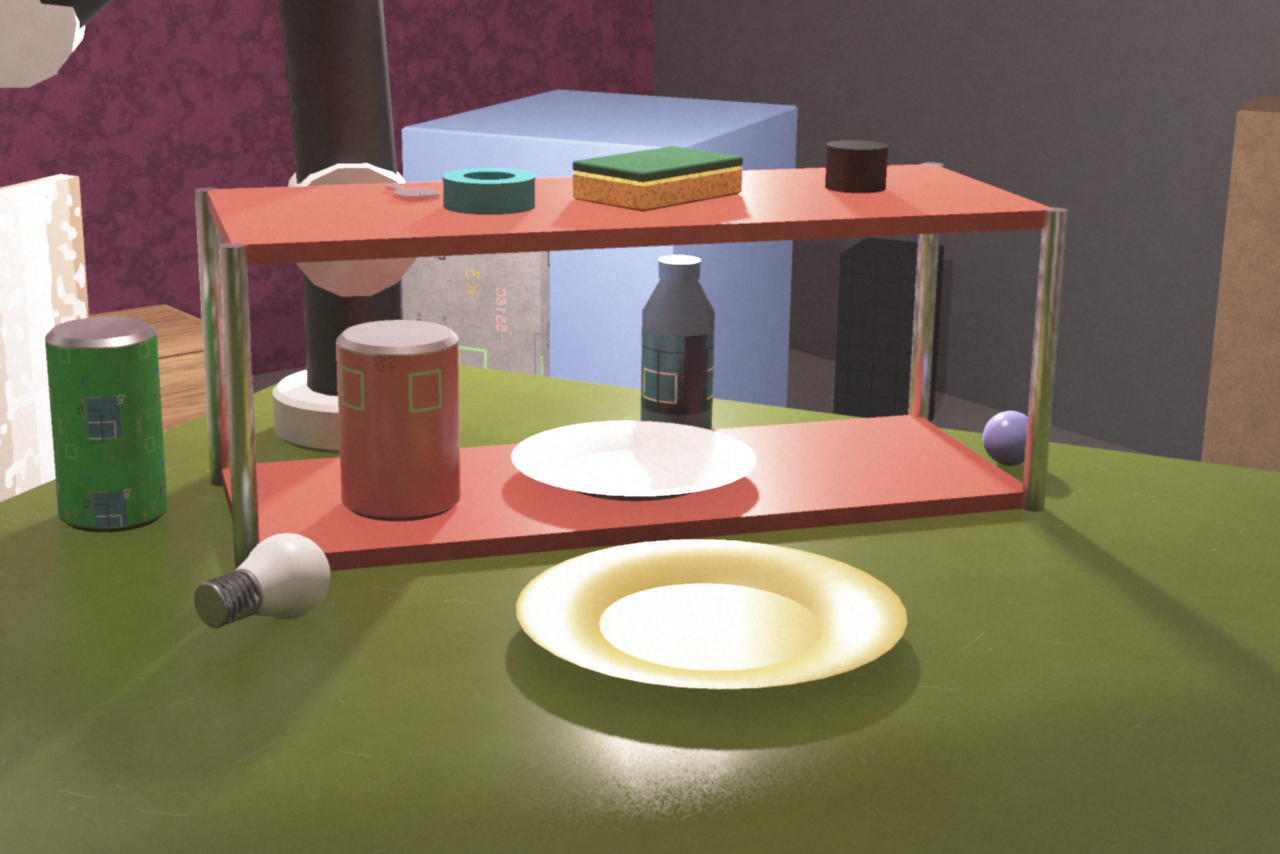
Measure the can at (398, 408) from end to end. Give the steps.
Actual size ≈ 12.3 cm
Opposite edges: (397, 320), (400, 520)
Apparent size = √((400 - 397)² + (520 - 320)²) = 200 px
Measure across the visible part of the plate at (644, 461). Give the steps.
Actual size ≈ 15.8 cm
Opposite edges: (512, 461), (755, 461)
Apparent size = 755 - 512 = 243 px
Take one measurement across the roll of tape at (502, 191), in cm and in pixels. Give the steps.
Actual size ≈ 5.5 cm
Opposite edges: (443, 191), (535, 191)
Apparent size = 535 - 443 = 92 px
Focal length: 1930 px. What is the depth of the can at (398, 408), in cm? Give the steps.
Distance from the camera = focal length · actual size / apparent size = 1930 · 12.3 / 200 = 118.7 cm
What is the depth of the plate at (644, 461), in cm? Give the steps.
Distance from the camera = focal length · actual size / apparent size = 1930 · 15.8 / 243 = 125.5 cm
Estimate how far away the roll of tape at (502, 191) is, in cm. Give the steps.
Distance from the camera = focal length · actual size / apparent size = 1930 · 5.5 / 92 = 115.4 cm
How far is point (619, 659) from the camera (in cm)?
98.5
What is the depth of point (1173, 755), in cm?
91.3
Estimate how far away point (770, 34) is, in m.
5.20
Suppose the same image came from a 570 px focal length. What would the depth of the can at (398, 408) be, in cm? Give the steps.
Distance from the camera = focal length · actual size / apparent size = 570 · 12.3 / 200 = 35.1 cm
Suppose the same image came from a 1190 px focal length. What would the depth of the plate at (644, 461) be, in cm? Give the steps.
Distance from the camera = focal length · actual size / apparent size = 1190 · 15.8 / 243 = 77.4 cm
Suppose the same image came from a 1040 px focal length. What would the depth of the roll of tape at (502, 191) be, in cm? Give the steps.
Distance from the camera = focal length · actual size / apparent size = 1040 · 5.5 / 92 = 62.2 cm
